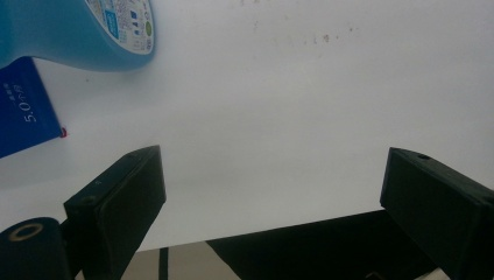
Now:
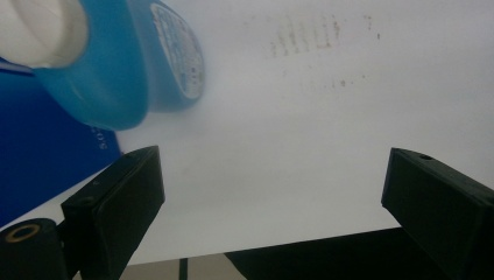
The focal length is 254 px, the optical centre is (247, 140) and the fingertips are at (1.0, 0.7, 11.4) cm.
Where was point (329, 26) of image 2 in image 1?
out of view
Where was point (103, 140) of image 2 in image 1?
[29, 111]
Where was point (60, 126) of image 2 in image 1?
out of view
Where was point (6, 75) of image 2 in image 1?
out of view
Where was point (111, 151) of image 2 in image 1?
[44, 125]
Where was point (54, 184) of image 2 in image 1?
out of view
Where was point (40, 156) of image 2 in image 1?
out of view
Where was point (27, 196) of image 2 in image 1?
out of view
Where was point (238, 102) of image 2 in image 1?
[200, 61]
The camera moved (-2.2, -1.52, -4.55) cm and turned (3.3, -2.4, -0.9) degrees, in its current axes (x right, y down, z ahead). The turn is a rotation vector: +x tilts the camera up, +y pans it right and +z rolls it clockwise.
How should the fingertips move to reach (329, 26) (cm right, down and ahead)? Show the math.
Match in image 1: out of view, so can't triangulate
Depth by eye ≈ 25.7 cm
Right of the camera = (x − centre x) × depth ÷ focal length = (329 − 247) × 25.7 ÷ 254 = 8.3 cm
Down from the camera = (y − centre y) × depth ÷ focal length = (26 − 140) × 25.7 ÷ 254 = -11.5 cm
From the fingertips = (right, down, depth) − fingertips = (8.3, -11.5, 25.7) − (1.0, 0.7, 11.4) = (7.3, -12.2, 14.3) cm
Would closing now pinch that exact spot? no
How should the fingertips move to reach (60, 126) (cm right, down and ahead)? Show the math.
Match in image 1: out of view, so can't triangulate
Depth by eye ≈ 19.6 cm
Right of the camera ≈ -14.6 cm
Down from the camera ≈ -1.1 cm
From the fingertips = (right, down, depth) − fingertips = (-14.6, -1.1, 19.6) − (1.0, 0.7, 11.4) = (-15.6, -1.8, 8.2) cm
Would closing now pinch that exact spot? no
